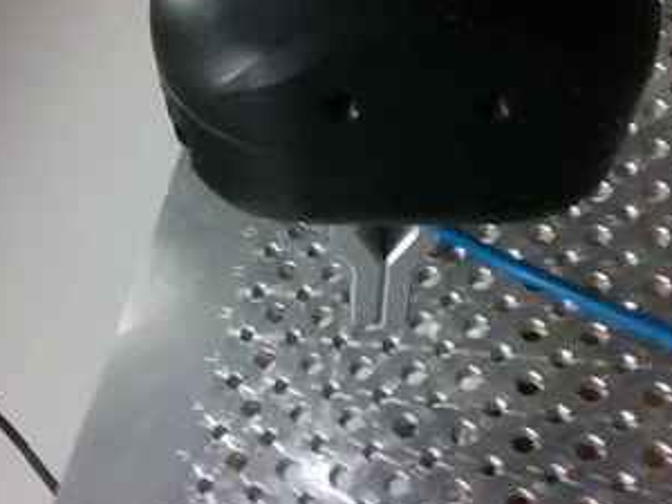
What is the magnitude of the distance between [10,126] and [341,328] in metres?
1.495

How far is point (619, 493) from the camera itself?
21.3 centimetres

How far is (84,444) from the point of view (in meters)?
0.269

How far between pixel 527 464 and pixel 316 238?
0.123 metres

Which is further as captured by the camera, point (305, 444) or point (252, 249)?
point (252, 249)

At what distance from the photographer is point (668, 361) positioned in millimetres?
228

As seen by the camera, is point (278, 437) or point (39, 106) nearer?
point (278, 437)

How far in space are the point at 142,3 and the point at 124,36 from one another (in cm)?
10.4

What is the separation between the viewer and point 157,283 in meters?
0.300

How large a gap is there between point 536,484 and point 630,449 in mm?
32

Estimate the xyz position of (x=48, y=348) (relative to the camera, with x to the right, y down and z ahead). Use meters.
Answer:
(-0.508, 0.170, 1.195)

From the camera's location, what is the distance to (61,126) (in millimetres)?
1488

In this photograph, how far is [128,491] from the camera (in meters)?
0.255

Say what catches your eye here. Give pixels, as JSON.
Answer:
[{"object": "blue cable", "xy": [619, 316]}]

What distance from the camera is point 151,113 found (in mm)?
1439

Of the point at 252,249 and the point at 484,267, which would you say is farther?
the point at 252,249

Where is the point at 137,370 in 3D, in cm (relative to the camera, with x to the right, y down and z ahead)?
(-8.2, 4.9, 28.0)

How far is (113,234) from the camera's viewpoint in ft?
4.253
